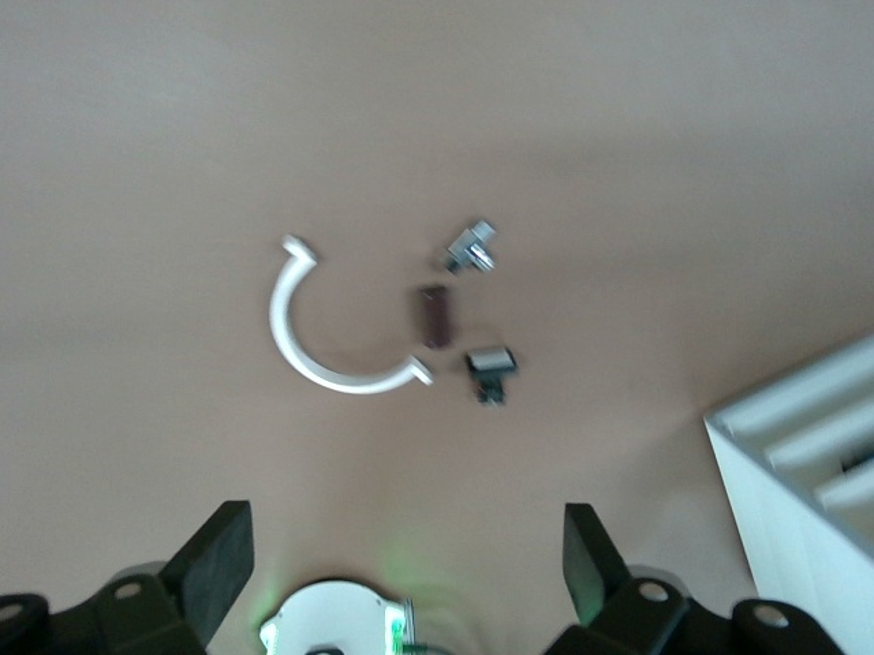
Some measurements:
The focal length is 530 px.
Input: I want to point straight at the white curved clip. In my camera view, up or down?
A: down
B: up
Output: B
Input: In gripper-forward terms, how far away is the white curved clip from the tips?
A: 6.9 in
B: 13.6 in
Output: B
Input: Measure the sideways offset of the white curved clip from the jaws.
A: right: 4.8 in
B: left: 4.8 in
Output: B
